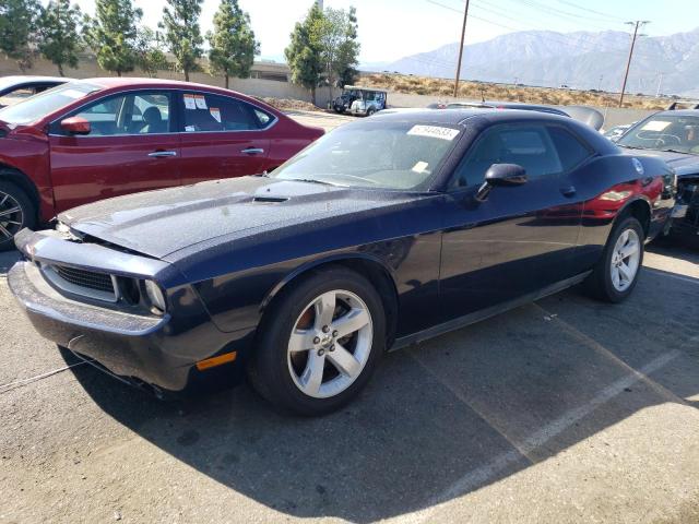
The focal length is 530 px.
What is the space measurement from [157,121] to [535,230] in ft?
12.7

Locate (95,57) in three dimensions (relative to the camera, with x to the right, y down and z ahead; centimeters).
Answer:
(-2240, -1807, 4700)

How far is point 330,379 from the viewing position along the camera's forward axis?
2.76 metres

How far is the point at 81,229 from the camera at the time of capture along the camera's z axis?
106 inches

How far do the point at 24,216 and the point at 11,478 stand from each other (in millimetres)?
3371

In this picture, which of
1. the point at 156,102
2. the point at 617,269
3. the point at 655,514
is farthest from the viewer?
the point at 156,102

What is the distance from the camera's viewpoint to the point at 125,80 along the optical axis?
5500mm

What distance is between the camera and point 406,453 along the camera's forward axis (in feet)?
8.07

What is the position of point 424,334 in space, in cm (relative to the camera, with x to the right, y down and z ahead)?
(44, 42, 311)

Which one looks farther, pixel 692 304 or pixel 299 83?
pixel 299 83

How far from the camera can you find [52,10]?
41375 millimetres

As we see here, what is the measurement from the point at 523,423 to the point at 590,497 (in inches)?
21.6

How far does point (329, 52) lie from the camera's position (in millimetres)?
54656

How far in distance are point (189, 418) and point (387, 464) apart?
1014 millimetres

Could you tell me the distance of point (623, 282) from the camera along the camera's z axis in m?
4.59

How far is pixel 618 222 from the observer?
4.40 metres

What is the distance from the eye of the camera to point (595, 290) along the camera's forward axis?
446cm

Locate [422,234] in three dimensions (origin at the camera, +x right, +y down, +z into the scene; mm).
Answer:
(396, -152, 2902)

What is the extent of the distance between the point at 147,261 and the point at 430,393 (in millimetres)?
1676

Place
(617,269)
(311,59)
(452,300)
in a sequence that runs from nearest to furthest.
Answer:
(452,300) < (617,269) < (311,59)

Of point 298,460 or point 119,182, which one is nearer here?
point 298,460

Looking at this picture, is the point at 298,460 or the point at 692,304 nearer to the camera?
the point at 298,460

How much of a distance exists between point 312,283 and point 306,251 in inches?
6.0
